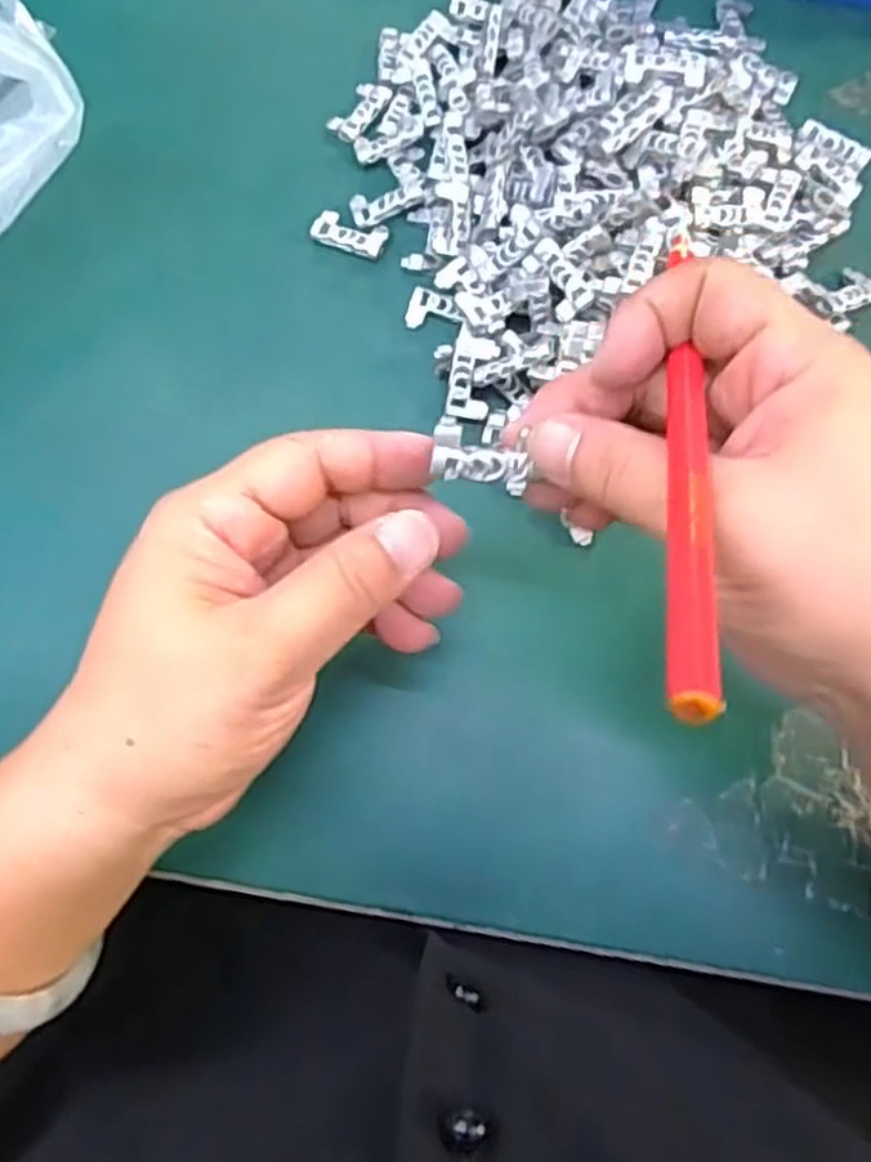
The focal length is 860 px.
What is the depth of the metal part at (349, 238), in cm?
35.5
